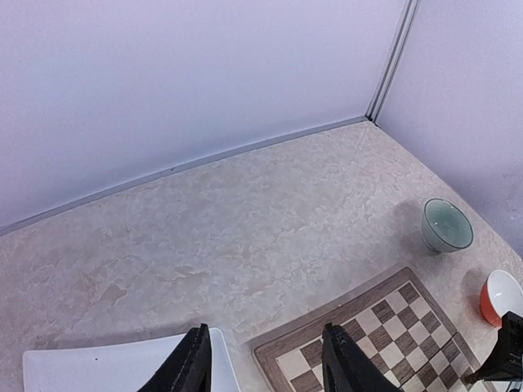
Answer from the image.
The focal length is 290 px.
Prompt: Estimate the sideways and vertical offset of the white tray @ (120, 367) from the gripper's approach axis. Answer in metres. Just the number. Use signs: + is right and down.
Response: -0.177, 0.230

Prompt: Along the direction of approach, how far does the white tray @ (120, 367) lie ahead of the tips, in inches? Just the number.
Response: 4.0

